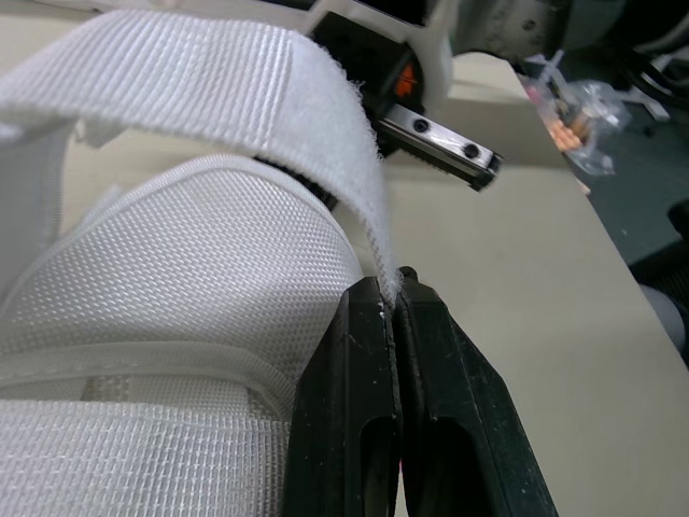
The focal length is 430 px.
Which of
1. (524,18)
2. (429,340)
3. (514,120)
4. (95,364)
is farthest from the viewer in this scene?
(514,120)

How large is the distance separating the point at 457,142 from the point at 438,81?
29mm

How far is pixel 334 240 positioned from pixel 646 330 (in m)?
0.16

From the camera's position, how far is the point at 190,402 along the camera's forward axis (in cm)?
9.1

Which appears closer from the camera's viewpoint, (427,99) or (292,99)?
(292,99)

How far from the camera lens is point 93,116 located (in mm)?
65

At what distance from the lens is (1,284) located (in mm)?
88

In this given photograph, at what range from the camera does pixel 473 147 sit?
14.9 centimetres

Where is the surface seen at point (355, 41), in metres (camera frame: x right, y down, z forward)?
(0.003, -0.072, 0.141)

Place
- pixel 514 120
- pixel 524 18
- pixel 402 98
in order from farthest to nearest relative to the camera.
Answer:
pixel 514 120, pixel 524 18, pixel 402 98

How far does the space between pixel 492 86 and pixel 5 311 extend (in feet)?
0.95

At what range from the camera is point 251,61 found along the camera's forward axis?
0.240ft

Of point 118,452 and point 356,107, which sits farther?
point 356,107

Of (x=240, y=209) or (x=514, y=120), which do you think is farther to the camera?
(x=514, y=120)

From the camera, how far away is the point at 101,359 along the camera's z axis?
9.0cm

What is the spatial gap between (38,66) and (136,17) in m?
0.02

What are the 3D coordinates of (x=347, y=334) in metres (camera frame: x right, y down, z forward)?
(0.000, 0.012, 0.069)

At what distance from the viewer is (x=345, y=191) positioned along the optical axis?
0.08m

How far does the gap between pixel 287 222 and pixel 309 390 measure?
0.191ft

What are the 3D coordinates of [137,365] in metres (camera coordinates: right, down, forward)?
(-0.046, 0.024, 0.092)

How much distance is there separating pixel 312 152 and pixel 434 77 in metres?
0.11

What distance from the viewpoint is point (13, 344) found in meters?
0.09

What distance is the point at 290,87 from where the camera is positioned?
7.3 centimetres
